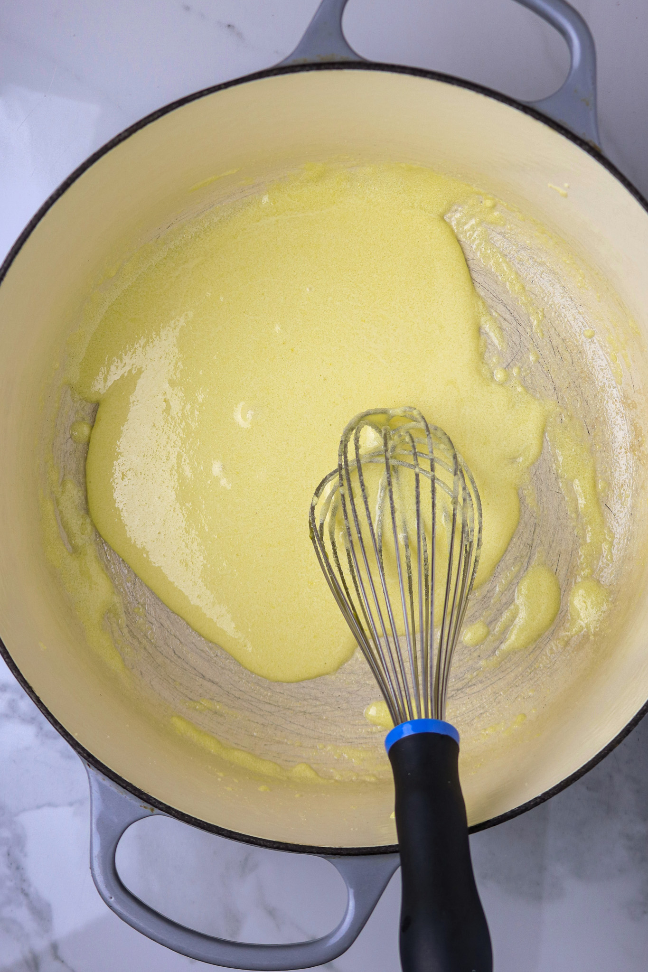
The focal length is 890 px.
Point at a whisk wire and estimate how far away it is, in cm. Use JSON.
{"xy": [399, 550], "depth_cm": 35.8}
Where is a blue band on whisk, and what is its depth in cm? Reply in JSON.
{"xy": [420, 728], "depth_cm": 29.4}
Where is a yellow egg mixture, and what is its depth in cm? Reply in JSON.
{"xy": [285, 394], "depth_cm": 36.7}
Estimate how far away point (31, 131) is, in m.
0.365
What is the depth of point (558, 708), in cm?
36.2
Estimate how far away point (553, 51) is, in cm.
36.2
